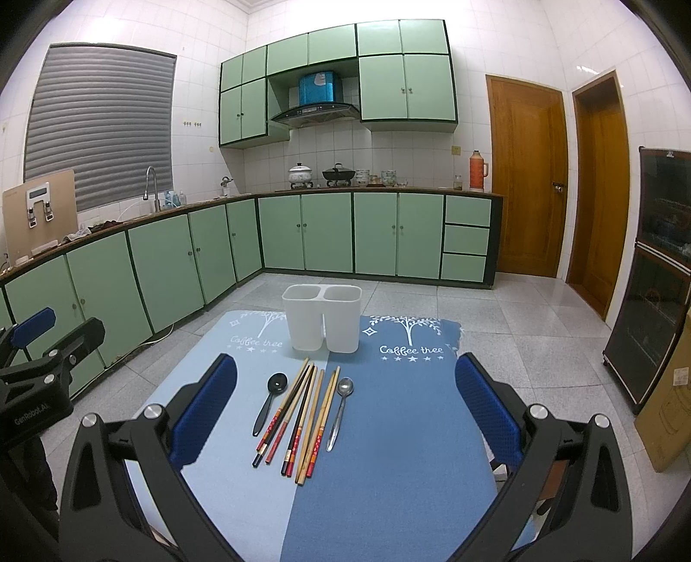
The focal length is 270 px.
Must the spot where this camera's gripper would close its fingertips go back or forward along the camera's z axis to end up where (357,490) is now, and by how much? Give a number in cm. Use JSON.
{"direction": "forward", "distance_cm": 12.4}

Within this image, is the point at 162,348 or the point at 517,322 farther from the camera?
the point at 517,322

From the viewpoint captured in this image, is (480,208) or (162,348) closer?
(162,348)

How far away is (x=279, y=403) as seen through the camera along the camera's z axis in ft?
1.323

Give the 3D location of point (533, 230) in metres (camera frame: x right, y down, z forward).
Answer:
(1.901, -0.529, 2.159)

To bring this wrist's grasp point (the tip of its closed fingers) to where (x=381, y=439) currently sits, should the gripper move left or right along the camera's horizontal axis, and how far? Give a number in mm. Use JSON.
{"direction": "right", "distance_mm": 49}

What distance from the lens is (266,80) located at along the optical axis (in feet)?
6.392

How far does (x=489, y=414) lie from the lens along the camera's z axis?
0.078 metres

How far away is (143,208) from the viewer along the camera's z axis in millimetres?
1630

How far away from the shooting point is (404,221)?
79.75 inches

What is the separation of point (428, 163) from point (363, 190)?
0.798 meters

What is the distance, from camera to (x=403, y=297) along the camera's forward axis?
6.477ft

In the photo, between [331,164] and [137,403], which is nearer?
[137,403]

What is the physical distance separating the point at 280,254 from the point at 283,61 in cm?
195.3

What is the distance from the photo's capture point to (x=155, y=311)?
54.33 inches

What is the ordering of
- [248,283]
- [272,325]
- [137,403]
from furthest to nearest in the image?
[248,283] → [137,403] → [272,325]

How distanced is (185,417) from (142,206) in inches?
91.72

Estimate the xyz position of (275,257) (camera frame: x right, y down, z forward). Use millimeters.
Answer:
(-687, -247, 2508)

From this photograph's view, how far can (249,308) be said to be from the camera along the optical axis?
73.39 inches

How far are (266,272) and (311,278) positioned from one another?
0.528 meters

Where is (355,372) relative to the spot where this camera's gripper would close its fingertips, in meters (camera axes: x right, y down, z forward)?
(0.017, 0.130, 0.348)

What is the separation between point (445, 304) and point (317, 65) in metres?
2.338

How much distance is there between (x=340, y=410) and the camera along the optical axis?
0.385 metres

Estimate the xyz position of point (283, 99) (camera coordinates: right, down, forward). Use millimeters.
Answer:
(-662, -1955, 2275)

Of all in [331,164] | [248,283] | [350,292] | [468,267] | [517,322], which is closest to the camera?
[350,292]

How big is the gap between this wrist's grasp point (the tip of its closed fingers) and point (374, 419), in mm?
300

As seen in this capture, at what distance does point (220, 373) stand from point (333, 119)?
2.751 metres
